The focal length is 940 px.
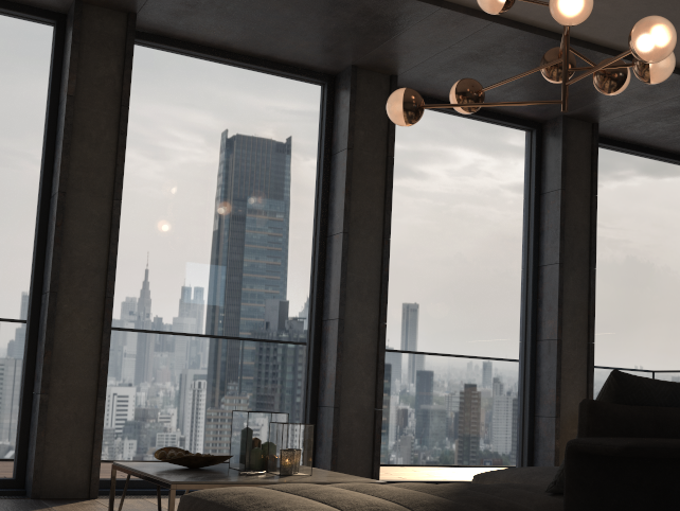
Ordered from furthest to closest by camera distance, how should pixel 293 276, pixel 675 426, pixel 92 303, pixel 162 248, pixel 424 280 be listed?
1. pixel 424 280
2. pixel 293 276
3. pixel 162 248
4. pixel 92 303
5. pixel 675 426

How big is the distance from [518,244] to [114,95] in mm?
3400

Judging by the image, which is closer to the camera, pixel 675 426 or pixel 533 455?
pixel 675 426

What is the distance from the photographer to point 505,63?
6.47m

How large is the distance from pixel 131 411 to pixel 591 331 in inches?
143

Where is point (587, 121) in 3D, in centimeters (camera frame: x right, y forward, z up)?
(202, 764, 109)

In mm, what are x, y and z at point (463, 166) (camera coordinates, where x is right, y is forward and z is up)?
(972, 7373, 694)

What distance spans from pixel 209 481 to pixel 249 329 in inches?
114

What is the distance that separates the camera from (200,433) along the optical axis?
6166mm

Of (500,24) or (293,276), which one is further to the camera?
(293,276)

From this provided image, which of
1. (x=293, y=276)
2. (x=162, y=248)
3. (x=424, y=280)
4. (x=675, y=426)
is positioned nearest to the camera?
(x=675, y=426)

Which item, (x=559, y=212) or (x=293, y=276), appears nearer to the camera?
(x=293, y=276)

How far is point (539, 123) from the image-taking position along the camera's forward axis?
7.72 metres

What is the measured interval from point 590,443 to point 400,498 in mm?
561

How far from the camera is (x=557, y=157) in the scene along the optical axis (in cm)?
750

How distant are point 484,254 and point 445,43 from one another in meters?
1.87

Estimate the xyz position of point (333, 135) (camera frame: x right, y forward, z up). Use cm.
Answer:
(-5, 681, 87)

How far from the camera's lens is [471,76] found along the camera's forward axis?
6775mm

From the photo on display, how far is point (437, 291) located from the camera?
23.4 feet

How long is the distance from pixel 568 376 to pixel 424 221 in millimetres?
1675

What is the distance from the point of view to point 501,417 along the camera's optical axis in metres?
7.27

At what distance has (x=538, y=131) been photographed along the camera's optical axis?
7.70 metres

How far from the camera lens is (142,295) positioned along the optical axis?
240 inches
